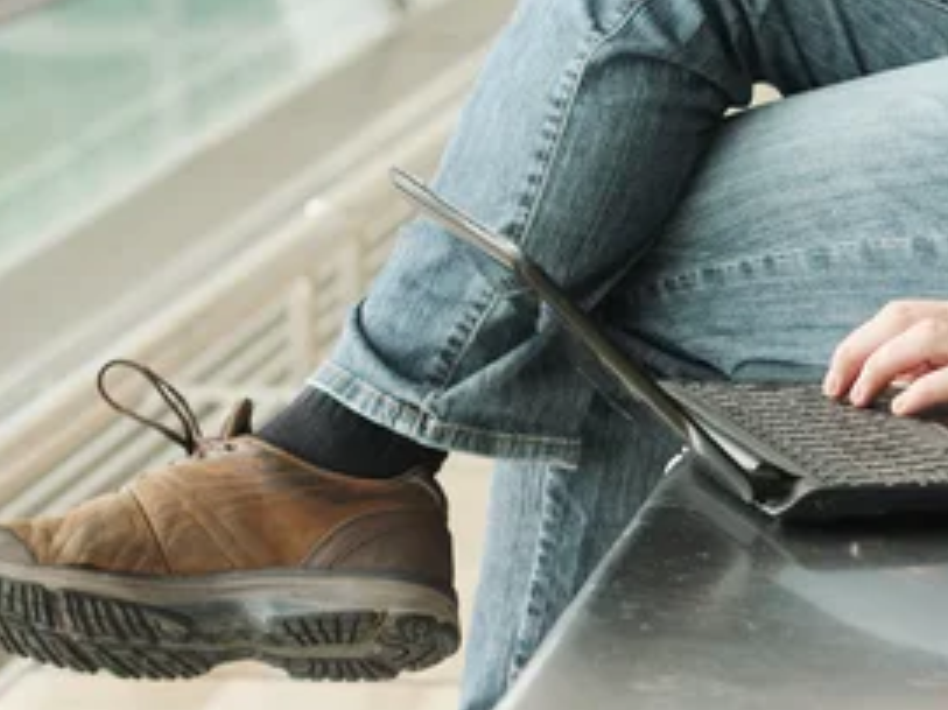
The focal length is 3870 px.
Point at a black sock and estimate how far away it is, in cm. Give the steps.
Pixel: (344, 438)
Opposite edges: (264, 424), (439, 466)
Span in the image = sqrt((439 - 264)^2 + (466 - 424)^2) = 180 px
Physical span: about 10.0 cm
Distance = focal length * physical span / span in the image = 3870 * 10.0 / 180 = 215.0 cm
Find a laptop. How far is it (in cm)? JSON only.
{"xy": [806, 424], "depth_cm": 189.4}
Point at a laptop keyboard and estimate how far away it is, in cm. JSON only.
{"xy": [848, 438], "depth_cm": 186.8}
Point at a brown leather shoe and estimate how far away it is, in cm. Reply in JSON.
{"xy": [215, 564], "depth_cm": 209.7}
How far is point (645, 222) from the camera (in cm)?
211.5
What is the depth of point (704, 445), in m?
1.86
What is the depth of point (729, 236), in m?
2.12
